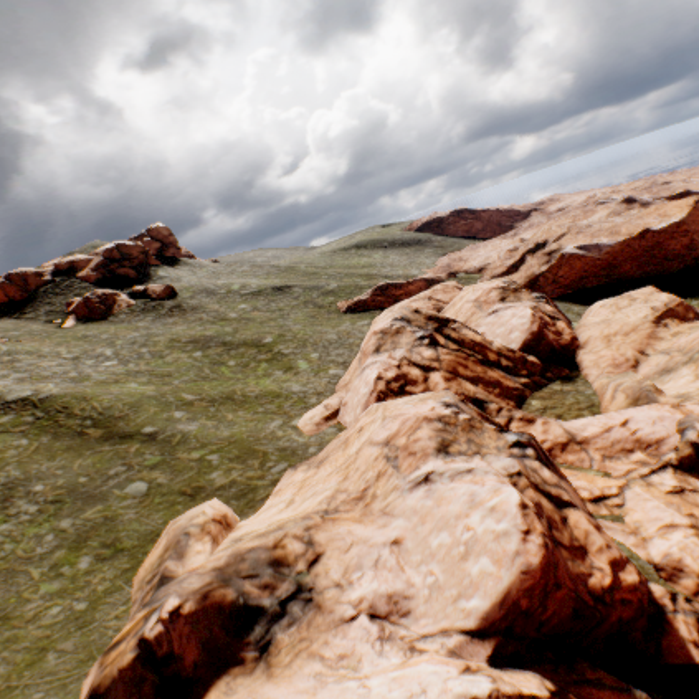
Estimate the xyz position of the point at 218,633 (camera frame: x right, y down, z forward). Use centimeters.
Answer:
(-443, 956, 1936)

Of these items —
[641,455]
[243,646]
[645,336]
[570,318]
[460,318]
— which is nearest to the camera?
[243,646]

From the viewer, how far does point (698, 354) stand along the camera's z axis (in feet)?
126

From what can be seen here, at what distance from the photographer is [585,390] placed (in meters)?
40.2

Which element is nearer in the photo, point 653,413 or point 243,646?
point 243,646

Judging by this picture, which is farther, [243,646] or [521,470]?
[521,470]

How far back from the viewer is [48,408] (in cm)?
3872

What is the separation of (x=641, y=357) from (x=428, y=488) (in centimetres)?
2944

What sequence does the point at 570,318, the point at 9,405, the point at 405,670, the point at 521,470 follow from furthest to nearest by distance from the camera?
1. the point at 570,318
2. the point at 9,405
3. the point at 521,470
4. the point at 405,670

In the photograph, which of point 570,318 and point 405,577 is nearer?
point 405,577

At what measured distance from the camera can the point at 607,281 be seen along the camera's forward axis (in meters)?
66.9

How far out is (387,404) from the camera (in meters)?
29.8

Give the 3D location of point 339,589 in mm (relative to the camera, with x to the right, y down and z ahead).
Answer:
(-329, 8567, 20316)

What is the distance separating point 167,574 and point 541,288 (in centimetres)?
5585

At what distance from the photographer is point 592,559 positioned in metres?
19.8

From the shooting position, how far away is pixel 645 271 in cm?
6735

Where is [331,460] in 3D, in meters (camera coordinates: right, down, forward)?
(-0.94, 5.78, 29.25)

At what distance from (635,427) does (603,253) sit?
128ft

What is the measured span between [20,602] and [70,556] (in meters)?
3.00

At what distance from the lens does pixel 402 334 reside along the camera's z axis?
133ft

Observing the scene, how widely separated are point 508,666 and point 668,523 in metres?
12.6

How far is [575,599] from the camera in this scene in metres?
17.9

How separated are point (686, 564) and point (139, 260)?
7380 cm
